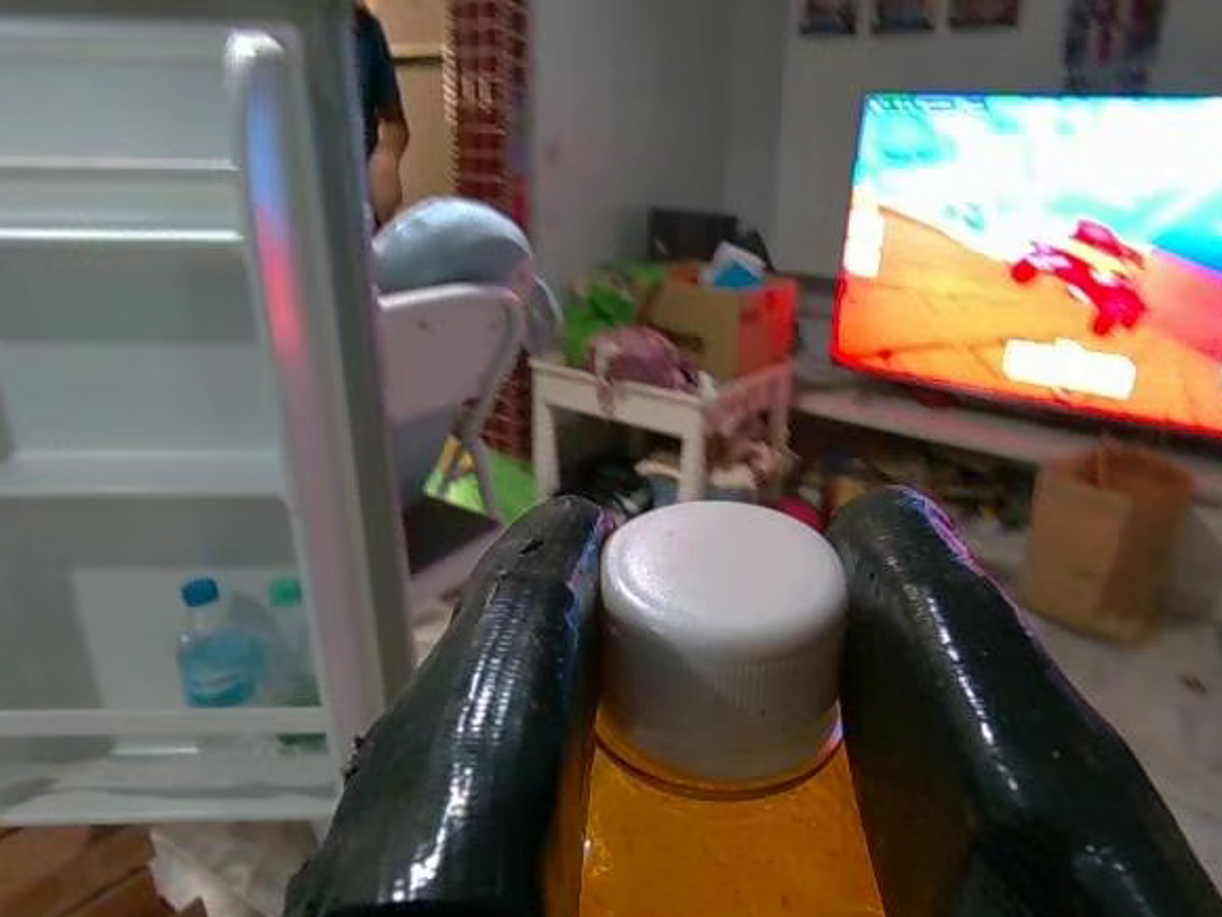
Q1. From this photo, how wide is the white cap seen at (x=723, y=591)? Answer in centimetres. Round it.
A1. 2

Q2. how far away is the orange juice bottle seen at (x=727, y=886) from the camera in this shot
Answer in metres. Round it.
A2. 0.09

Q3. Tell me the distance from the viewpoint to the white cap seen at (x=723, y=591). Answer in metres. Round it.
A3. 0.08

